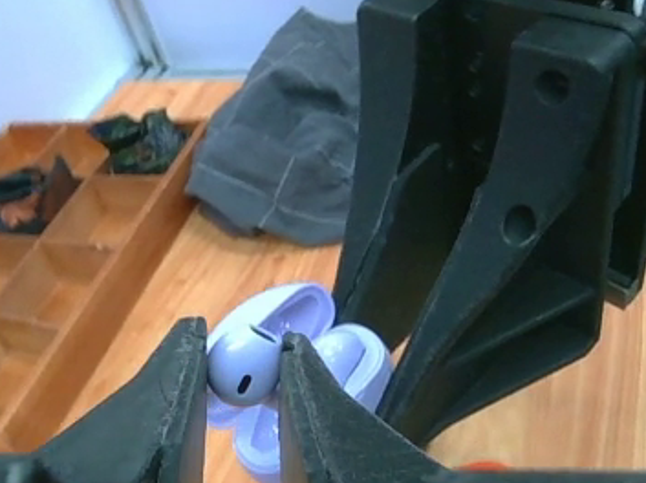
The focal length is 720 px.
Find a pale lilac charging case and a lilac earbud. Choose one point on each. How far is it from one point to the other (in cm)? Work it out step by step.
Pale lilac charging case: pixel (295, 306), depth ~ 18.3 cm
Lilac earbud: pixel (246, 355), depth ~ 14.1 cm
Difference in the image plane ~ 1.4 cm
Depth difference = 18.3 - 14.1 = 4.2 cm
Straight-line distance = sqrt(difference in the image plane**2 + depth difference**2) = sqrt(1.4**2 + 4.2**2) = 4.4 cm
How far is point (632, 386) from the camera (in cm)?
41.0
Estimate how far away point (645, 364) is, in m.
0.42
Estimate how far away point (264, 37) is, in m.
0.87
